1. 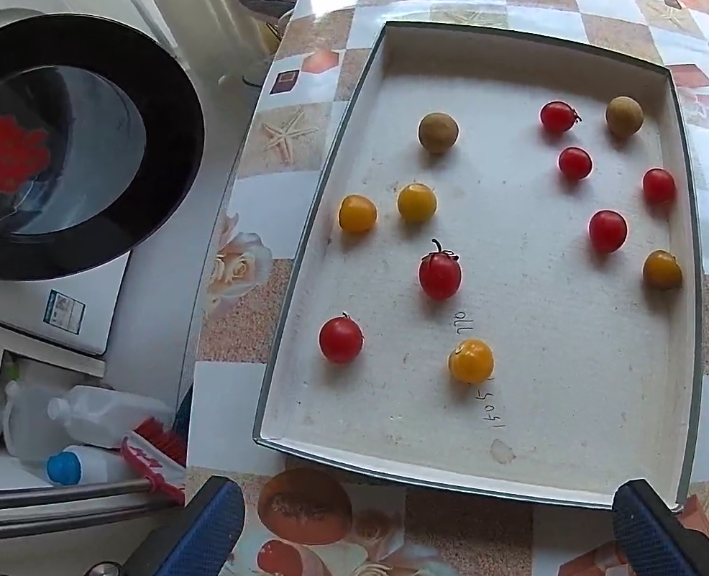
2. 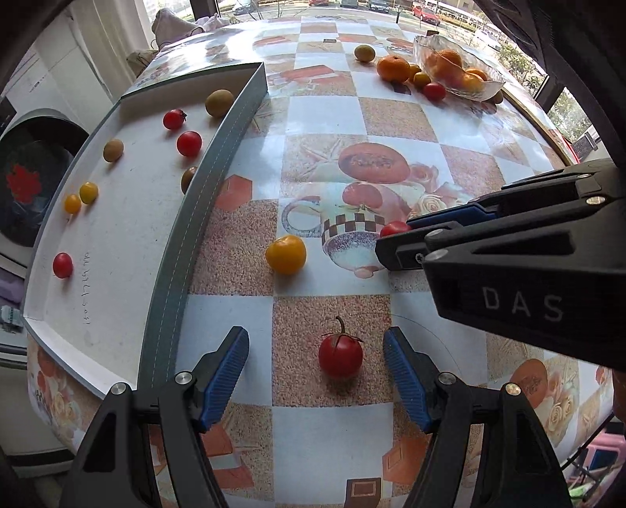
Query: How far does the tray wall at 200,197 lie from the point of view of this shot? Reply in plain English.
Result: The tray wall at 200,197 appears at a camera distance of 0.129 m.
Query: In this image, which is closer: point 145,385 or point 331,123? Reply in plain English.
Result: In this photo, of point 145,385 and point 331,123, the one closer to the camera is point 145,385.
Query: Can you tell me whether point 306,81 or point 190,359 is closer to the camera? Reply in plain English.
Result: Looking at point 306,81 and point 190,359, the camera sits closer to point 190,359.
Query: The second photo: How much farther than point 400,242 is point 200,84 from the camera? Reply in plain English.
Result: The extra depth of point 200,84 over point 400,242 is 0.072 m.
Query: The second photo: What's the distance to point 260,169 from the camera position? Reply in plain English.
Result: Looking through the camera, point 260,169 is about 0.161 m away.
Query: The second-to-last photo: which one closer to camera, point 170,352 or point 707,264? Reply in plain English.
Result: Depth-wise, of point 170,352 and point 707,264, the nearer is point 707,264.
